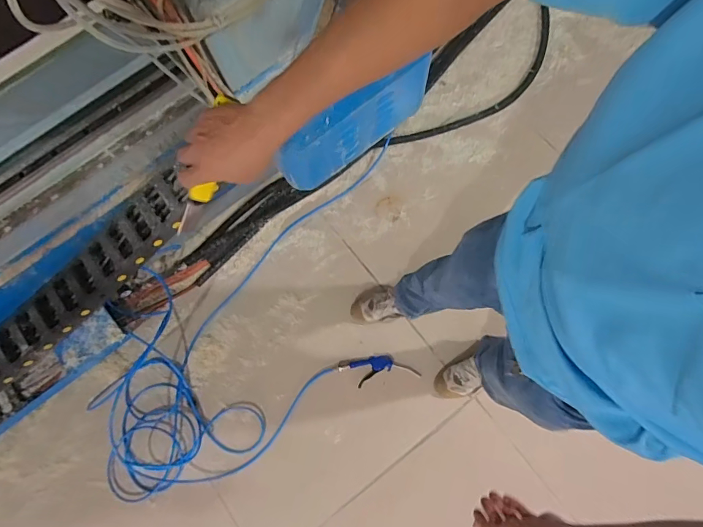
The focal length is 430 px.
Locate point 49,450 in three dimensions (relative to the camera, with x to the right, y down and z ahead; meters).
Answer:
(-0.941, 0.584, 1.329)

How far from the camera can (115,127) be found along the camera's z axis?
0.926 meters

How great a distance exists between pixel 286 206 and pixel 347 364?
0.593 m

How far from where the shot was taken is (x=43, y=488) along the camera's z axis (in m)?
1.315

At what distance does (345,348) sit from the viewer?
1422mm

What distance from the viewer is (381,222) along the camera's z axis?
1510mm

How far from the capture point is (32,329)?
3.509ft

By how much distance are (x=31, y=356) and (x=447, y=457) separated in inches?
47.42

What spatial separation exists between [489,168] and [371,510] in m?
1.208

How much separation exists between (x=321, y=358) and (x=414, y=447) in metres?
0.409

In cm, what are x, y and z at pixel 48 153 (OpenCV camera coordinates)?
(-63.3, -22.9, 88.9)

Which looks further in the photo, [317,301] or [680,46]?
[317,301]

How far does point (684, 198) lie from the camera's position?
0.778 feet

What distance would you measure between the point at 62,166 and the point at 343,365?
91.8 centimetres

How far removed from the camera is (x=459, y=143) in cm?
156.4

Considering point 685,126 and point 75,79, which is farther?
point 75,79

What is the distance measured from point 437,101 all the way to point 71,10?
132.7 centimetres

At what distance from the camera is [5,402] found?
1.209 metres

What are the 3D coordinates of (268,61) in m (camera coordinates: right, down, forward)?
(-0.160, -0.391, 0.826)

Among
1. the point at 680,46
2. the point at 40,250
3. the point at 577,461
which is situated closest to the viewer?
the point at 680,46

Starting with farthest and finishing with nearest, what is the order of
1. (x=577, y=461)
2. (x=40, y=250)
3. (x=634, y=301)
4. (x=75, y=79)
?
(x=577, y=461)
(x=40, y=250)
(x=75, y=79)
(x=634, y=301)

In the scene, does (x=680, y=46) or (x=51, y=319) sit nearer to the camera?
(x=680, y=46)

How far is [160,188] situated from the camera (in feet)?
3.317
